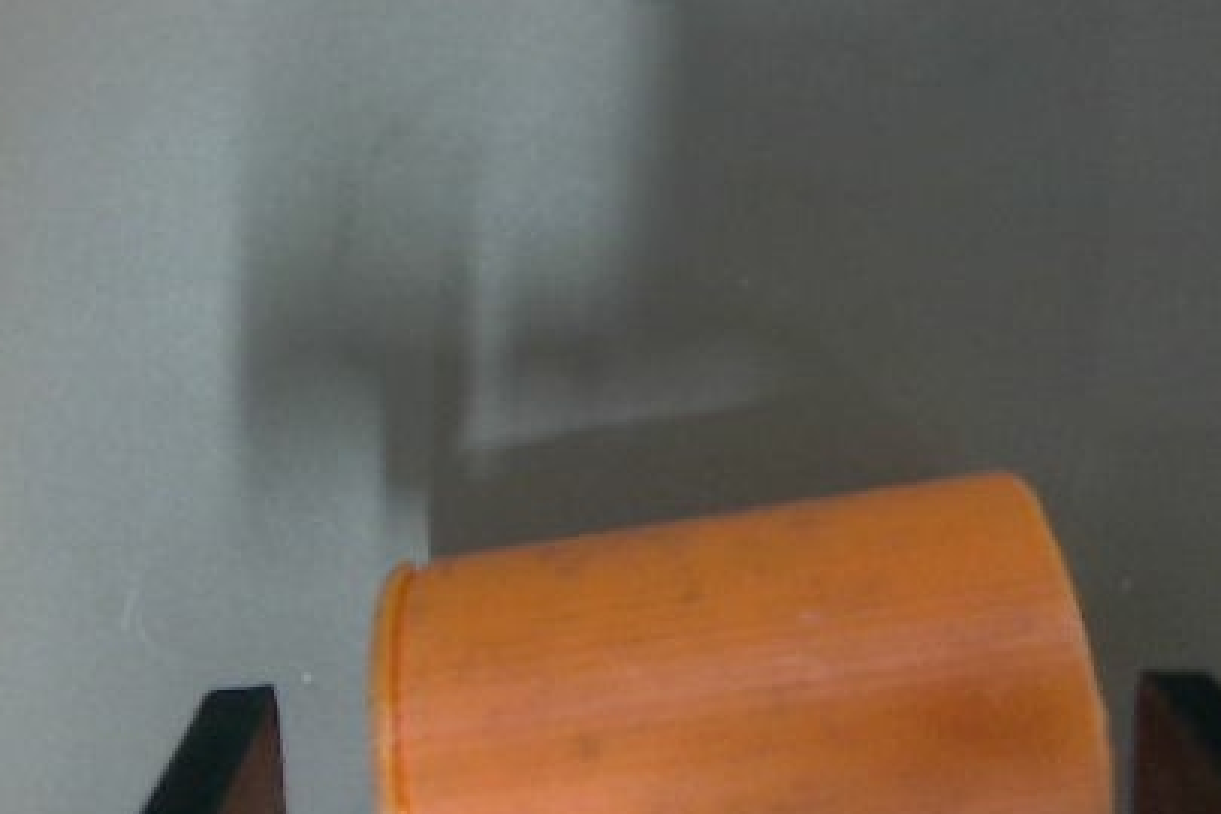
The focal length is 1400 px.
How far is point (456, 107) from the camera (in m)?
0.188
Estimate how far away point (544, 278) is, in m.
0.191
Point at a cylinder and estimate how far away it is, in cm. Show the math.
Position in the image: (740, 694)
Endpoints: (378, 765), (1091, 661)
Span in pixels = √((1091 - 378)² + (765 - 661)²) = 721 px
Real span ≈ 8.0 cm
Depth = focal length × real span / span in pixels = 1400 × 8.0 / 721 = 15.5 cm
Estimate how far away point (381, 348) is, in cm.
19.3
